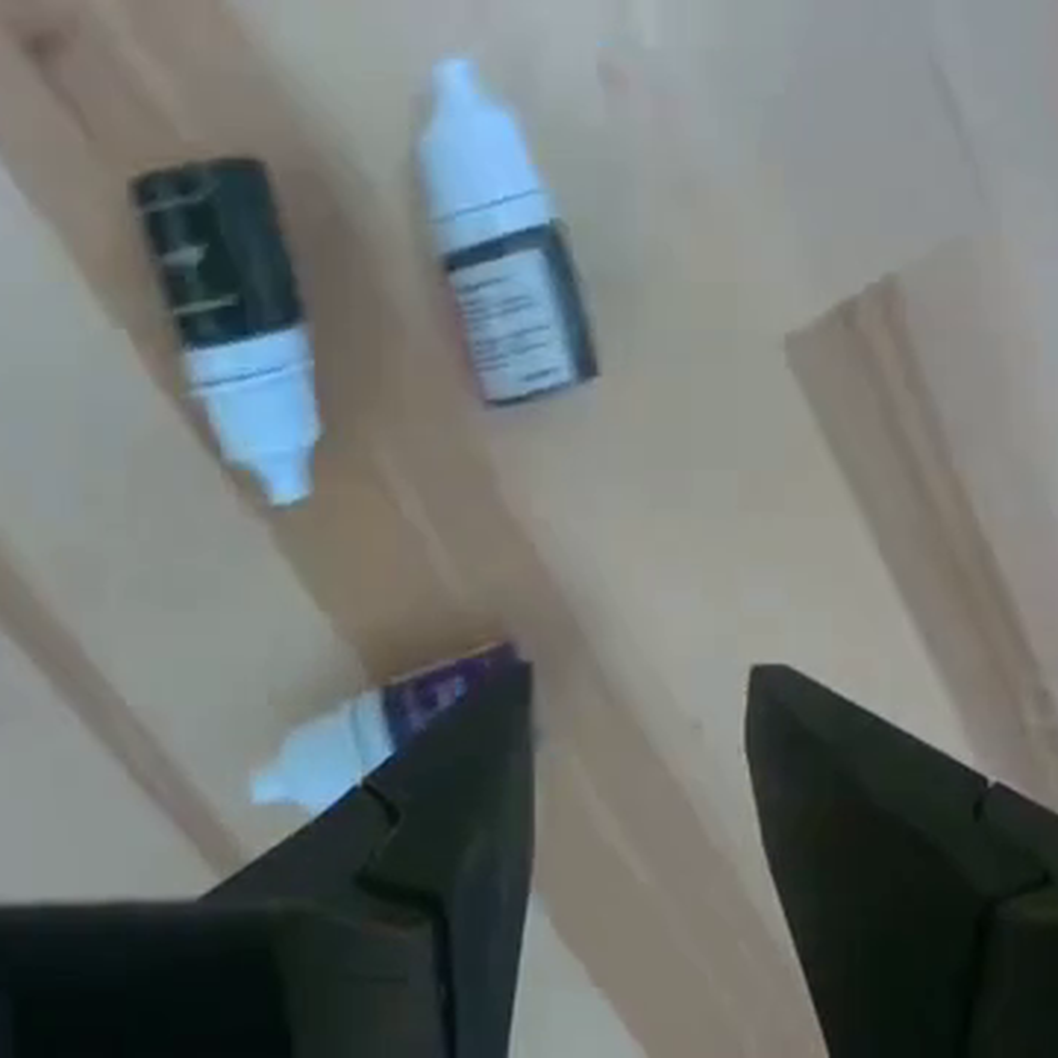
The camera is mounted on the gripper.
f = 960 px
In the camera's frame, with x right, y down, z forward, what is the (x, y, z) position of the small bottle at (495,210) in millimetres?
(-8, -45, 133)
